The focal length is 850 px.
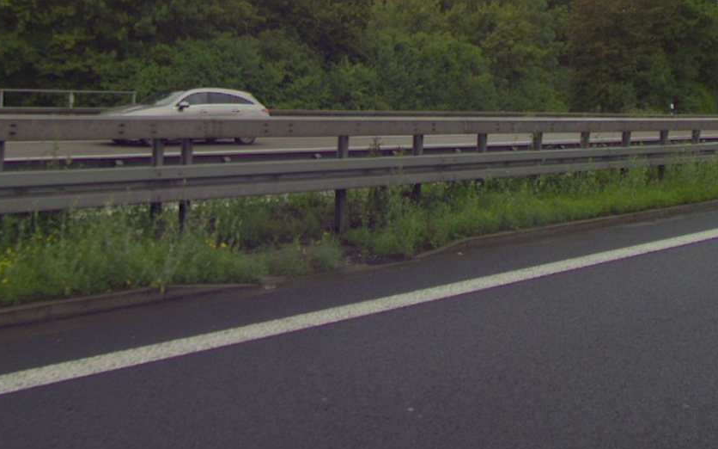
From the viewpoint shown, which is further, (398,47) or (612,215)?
(398,47)

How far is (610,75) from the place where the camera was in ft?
172

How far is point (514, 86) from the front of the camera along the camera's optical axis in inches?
1661

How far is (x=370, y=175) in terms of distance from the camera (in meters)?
9.30

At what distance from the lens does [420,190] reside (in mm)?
10536

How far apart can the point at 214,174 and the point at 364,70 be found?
2635 cm

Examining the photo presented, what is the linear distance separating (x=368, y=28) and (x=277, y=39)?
664 cm

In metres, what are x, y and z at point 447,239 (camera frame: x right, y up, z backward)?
(0.94, -0.14, -9.50)

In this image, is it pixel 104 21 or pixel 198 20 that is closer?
pixel 104 21

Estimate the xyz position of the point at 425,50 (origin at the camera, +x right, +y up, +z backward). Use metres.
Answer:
(2.88, 7.28, -37.05)

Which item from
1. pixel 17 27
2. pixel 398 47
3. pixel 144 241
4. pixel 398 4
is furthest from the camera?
pixel 398 4

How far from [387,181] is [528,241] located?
1.93 m

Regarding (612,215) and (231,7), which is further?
(231,7)

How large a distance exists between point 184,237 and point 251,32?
27.5 metres

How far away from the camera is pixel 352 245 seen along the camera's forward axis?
30.1 ft

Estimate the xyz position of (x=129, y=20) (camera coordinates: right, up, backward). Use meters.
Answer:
(-8.24, 6.98, -29.40)

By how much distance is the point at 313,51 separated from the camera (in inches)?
1310

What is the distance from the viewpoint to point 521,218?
10543mm

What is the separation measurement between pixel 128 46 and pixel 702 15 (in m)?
37.5

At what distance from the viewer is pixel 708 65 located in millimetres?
59681

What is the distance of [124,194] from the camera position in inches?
266

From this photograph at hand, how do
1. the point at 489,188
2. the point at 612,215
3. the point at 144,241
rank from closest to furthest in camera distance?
the point at 144,241, the point at 489,188, the point at 612,215

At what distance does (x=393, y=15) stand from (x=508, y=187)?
29.1 meters
